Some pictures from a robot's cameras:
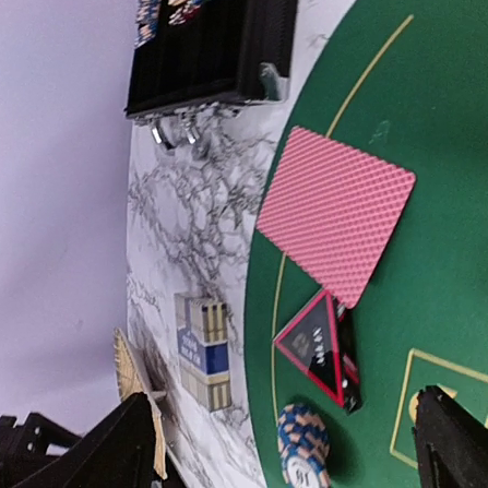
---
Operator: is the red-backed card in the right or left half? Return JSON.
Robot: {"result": "right"}
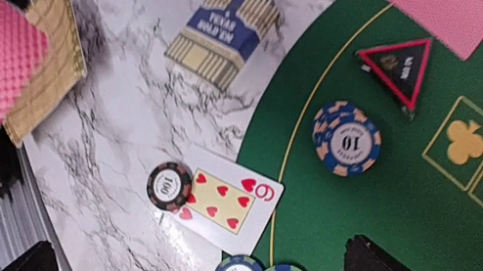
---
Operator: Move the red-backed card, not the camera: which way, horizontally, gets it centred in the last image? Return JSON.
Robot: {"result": "left"}
